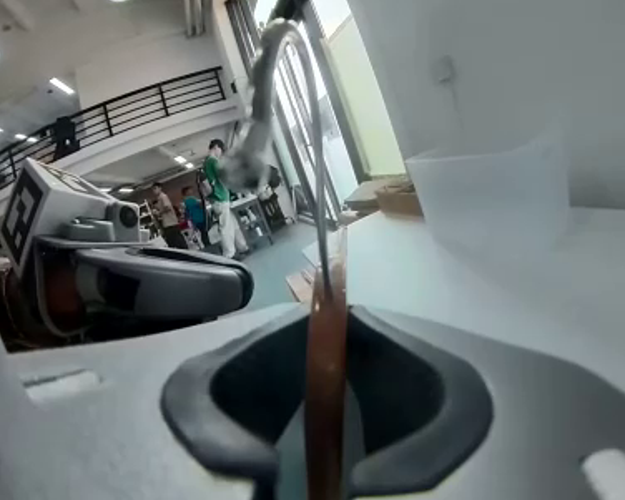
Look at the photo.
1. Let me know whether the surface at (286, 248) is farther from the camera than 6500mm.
Nope.
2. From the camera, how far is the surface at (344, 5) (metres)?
1.324m.
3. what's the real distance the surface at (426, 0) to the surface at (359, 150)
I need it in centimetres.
158.3cm.
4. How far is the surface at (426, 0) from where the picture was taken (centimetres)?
59.1cm.
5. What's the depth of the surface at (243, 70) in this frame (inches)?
145.3in.
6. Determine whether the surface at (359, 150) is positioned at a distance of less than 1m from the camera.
Nope.
